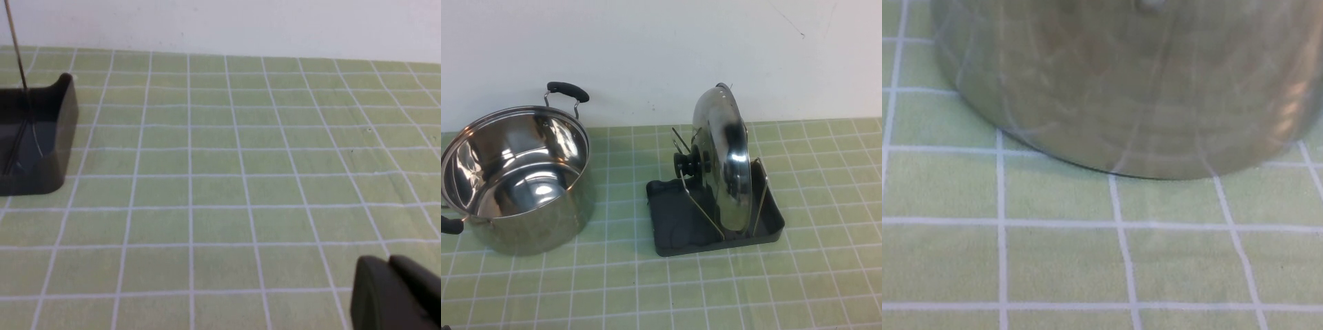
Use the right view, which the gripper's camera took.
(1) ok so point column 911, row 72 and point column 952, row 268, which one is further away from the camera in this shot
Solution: point column 911, row 72
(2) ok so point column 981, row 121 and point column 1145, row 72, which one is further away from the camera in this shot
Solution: point column 981, row 121
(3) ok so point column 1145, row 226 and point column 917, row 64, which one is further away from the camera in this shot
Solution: point column 917, row 64
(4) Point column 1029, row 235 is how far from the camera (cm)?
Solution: 31.7 cm
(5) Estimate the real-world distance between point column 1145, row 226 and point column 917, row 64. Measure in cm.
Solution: 14.5 cm
